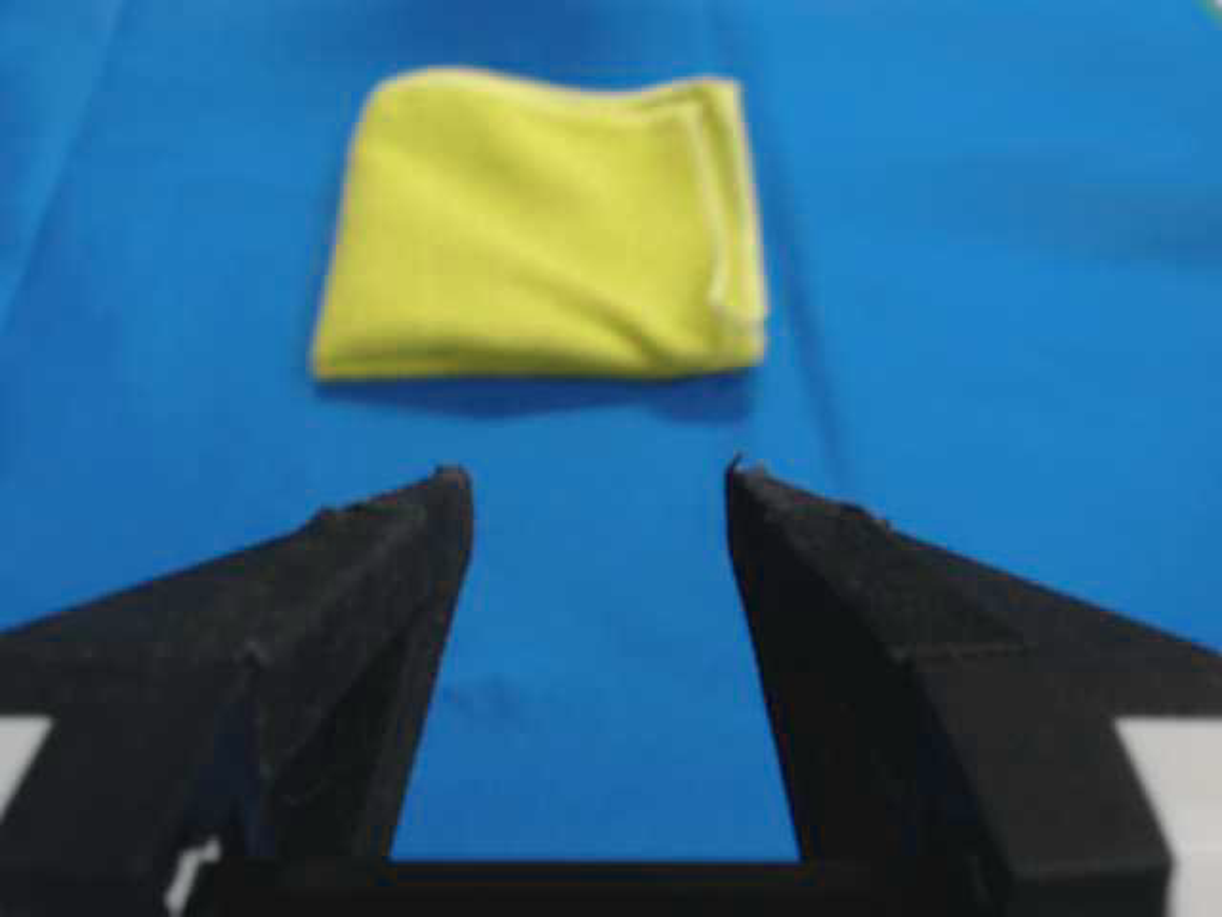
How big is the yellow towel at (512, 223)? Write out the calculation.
Actual span ≈ 14.8 cm
Endpoints: (339, 224), (756, 222)
Span in the image = √((756 - 339)² + (224 - 222)²) = 417 px
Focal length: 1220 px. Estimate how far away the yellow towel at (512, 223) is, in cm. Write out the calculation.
Distance = focal length × actual span / span in the image = 1220 × 14.8 / 417 = 43.3 cm
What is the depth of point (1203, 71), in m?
0.521
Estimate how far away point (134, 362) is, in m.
0.411
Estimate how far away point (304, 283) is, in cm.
43.4
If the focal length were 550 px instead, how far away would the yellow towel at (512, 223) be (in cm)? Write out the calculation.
Distance = focal length × actual span / span in the image = 550 × 14.8 / 417 = 19.5 cm
